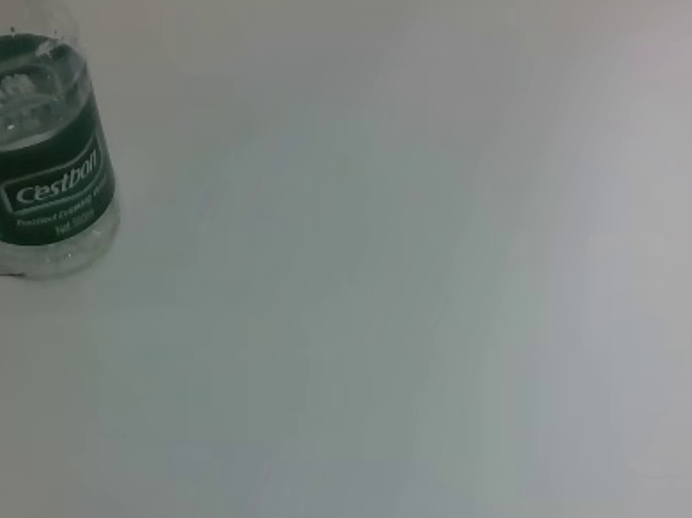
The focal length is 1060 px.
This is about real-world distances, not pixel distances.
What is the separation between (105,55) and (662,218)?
27.3cm

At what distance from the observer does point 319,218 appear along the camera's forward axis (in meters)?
0.462

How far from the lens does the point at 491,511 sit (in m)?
0.374

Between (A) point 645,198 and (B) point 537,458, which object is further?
(A) point 645,198

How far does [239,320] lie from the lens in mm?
425

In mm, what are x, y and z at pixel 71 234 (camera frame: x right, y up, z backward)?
(-108, 10, -416)

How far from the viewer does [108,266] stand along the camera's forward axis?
441 millimetres

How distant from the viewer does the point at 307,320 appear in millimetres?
426

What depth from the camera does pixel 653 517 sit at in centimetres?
37.6

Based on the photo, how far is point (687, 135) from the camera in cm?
50.2

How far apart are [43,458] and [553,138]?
10.56 inches

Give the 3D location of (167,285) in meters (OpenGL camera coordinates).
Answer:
(-0.073, -0.011, -0.435)

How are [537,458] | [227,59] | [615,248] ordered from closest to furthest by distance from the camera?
[537,458] < [615,248] < [227,59]

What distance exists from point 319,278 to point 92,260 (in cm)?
9.4

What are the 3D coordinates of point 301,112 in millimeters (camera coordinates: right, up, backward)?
(-21, 69, -505)

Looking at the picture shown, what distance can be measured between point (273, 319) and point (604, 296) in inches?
5.29

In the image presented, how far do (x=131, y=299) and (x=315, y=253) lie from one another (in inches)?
3.12

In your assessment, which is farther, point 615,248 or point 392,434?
point 615,248

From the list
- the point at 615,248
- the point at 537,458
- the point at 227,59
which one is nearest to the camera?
the point at 537,458

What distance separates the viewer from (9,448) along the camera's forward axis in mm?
382

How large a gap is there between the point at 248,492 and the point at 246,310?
8.3 centimetres

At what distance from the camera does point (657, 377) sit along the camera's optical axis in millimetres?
415

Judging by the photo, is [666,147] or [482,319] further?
[666,147]
